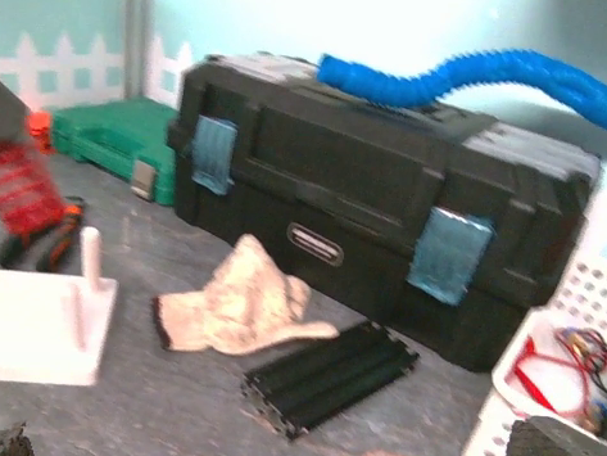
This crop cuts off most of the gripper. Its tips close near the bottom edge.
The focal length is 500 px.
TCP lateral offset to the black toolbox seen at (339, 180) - right 0.07m
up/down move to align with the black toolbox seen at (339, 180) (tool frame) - down 0.05m
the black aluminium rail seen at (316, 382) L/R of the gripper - right
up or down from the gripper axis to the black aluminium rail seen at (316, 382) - down
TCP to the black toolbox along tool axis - 0.36m
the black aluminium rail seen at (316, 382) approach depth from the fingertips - 0.23m
